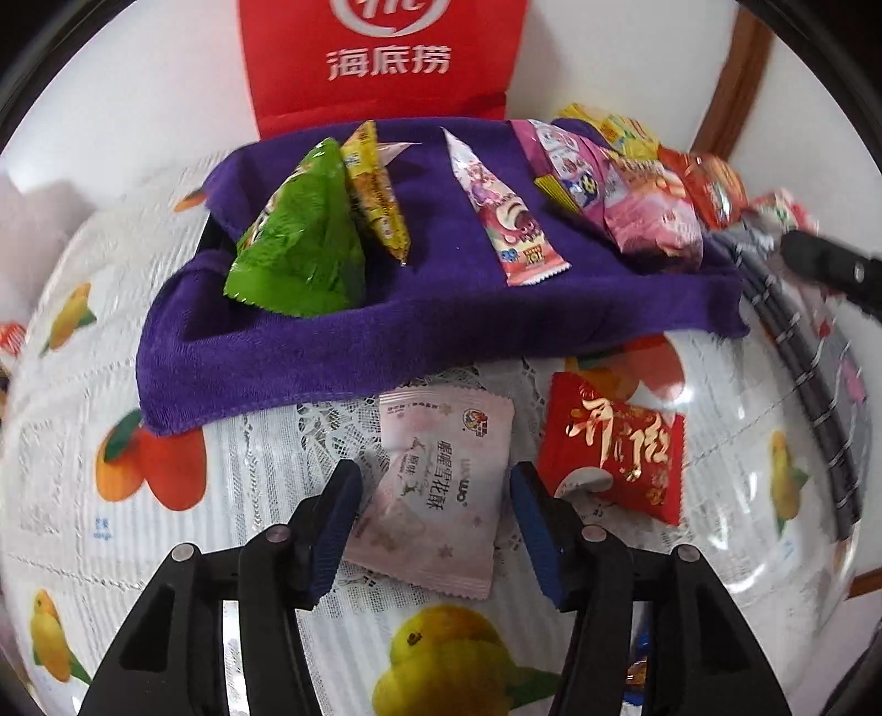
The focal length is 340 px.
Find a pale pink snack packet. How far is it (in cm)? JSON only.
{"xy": [436, 491], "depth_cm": 11.9}
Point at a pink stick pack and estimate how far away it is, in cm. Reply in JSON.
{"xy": [505, 226], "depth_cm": 16.5}
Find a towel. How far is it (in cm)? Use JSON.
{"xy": [331, 353], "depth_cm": 11.4}
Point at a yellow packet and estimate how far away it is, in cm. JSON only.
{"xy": [378, 193], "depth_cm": 13.5}
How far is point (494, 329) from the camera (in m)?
0.127
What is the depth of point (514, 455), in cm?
13.1
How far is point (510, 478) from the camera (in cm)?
12.6
